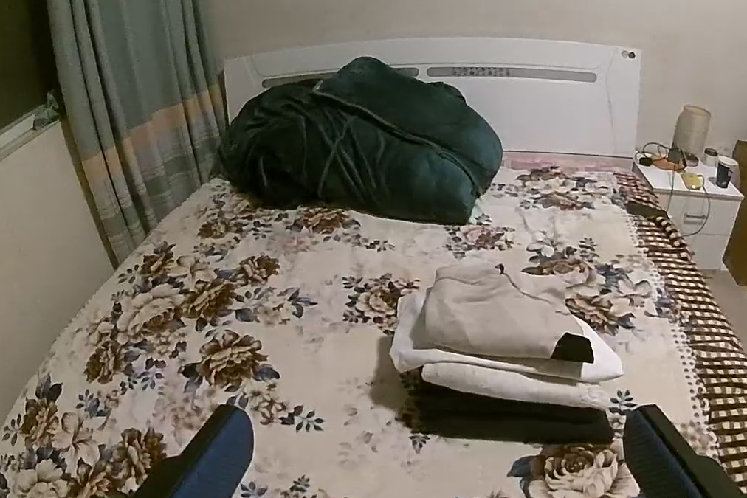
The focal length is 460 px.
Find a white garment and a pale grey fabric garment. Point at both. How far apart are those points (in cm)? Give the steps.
White garment: at (466, 378), depth: about 64.6 cm
Pale grey fabric garment: at (478, 308), depth: about 70.7 cm
Offset in the image plane: about 10.0 cm
Depth offset = 70.7 - 64.6 = 6.1 cm
Distance = sqrt(offset in the image plane^2 + depth offset^2) = sqrt(10.0^2 + 6.1^2) = 11.7 cm
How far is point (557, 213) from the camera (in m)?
1.31
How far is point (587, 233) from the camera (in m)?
1.22
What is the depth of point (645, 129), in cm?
173.6
